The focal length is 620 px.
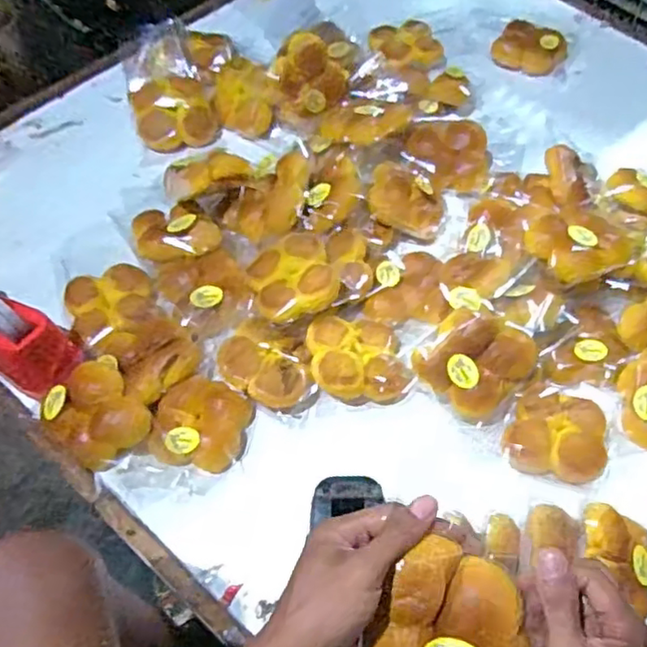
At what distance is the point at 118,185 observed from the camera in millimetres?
977

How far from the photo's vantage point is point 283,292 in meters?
0.751

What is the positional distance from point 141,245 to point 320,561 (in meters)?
0.592

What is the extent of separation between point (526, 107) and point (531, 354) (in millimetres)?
517

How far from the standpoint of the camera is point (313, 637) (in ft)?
1.131

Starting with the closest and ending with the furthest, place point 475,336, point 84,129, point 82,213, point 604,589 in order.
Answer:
1. point 604,589
2. point 475,336
3. point 82,213
4. point 84,129

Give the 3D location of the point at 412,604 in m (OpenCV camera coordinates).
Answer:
(0.054, 0.173, 0.360)

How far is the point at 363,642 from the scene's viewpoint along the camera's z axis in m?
0.392

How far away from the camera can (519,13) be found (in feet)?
3.781

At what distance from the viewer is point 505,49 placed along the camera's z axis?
3.612 ft

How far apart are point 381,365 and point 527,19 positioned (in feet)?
2.506

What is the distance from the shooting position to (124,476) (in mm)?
693

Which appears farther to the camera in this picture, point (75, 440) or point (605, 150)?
point (605, 150)

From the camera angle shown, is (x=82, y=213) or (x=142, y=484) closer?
(x=142, y=484)

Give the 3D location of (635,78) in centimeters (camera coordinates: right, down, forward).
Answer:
(52.4, -40.7, 106.1)

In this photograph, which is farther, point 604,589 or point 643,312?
point 643,312

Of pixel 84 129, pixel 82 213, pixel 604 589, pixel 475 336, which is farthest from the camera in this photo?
pixel 84 129

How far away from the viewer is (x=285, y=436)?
71.9 centimetres

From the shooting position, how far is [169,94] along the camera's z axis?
0.983 meters

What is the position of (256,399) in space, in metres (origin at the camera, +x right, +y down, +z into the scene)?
(-0.075, 0.089, 0.715)

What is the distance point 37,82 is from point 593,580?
110.9cm

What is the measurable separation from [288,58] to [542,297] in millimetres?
508

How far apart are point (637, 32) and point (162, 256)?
1.050 meters
